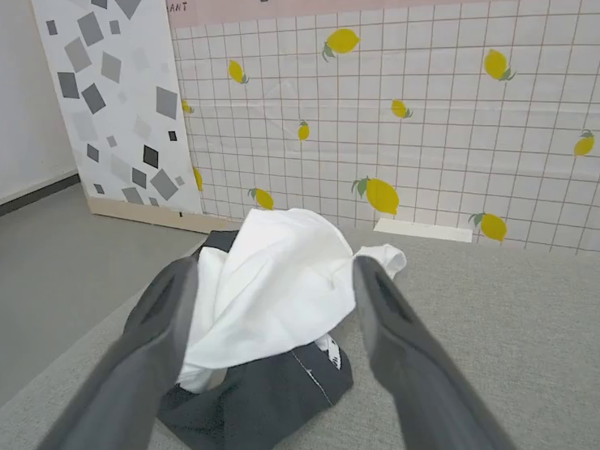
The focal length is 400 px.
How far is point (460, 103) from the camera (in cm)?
84.5
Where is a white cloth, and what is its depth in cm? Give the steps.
Pixel: (274, 287)
Edges: (233, 244), (281, 352)
Span in pixels = √((281 − 233)² + (352 − 244)²) = 118 px
Physical span ≈ 8.8 cm
Depth = focal length × physical span / span in pixels = 400 × 8.8 / 118 = 29.8 cm
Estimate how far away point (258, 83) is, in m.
1.036
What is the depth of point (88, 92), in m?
1.313
